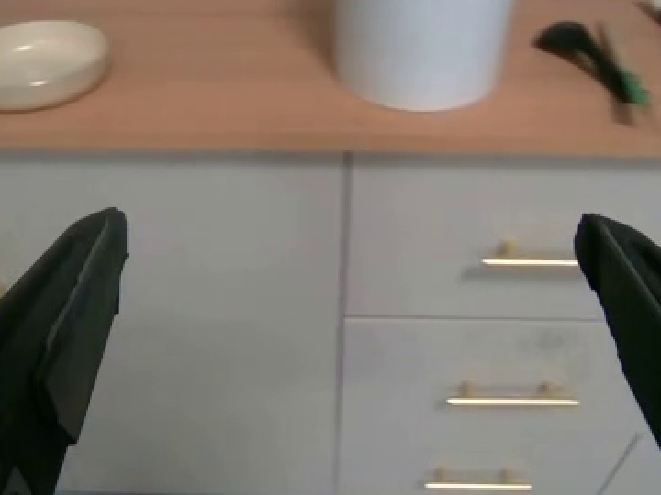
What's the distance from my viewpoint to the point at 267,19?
23.3 in.

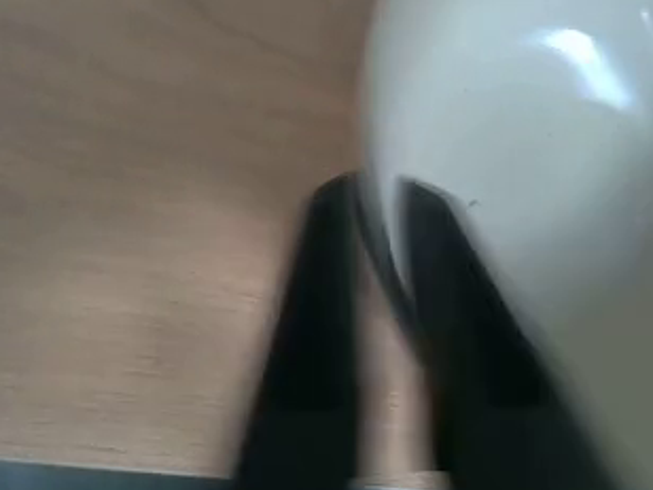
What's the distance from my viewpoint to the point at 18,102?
5.0 in.

